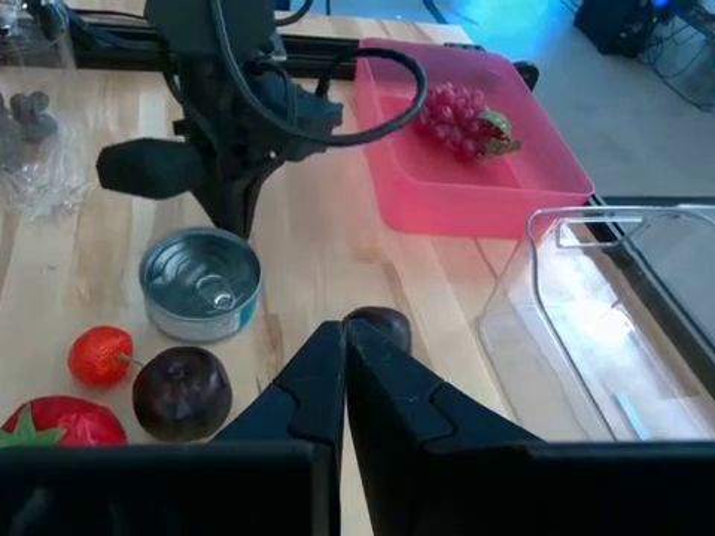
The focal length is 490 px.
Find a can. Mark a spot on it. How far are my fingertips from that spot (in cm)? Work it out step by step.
Where the fingertips would meet: at (354, 346), depth ≈ 10.9 cm
Can: at (198, 273), depth ≈ 34.6 cm
Ahead = object depth - fingertip depth = 34.6 - 10.9 = 23.7 cm
Right of the fingertips ≈ -8.8 cm
Down from the fingertips ≈ -1.2 cm
Total distance = √(ahead² + right² + down²) = √(23.7² + (-8.8)² + (-1.2)²) = 25.3 cm
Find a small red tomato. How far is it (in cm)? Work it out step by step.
Location: (103, 349)
Edge pixels: (69, 356), (131, 356)
Size in the image = 131 - 69 = 62 px
Real size ≈ 3.7 cm
Distance from the camera = focal length · real size / size in the image = 490 · 3.7 / 62 = 29.2 cm
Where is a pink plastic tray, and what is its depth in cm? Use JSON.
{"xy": [444, 195], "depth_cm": 41.2}
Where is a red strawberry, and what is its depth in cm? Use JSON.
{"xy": [57, 419], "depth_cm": 23.8}
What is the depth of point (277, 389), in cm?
7.4
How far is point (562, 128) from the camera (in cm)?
232.5
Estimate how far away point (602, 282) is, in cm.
45.1
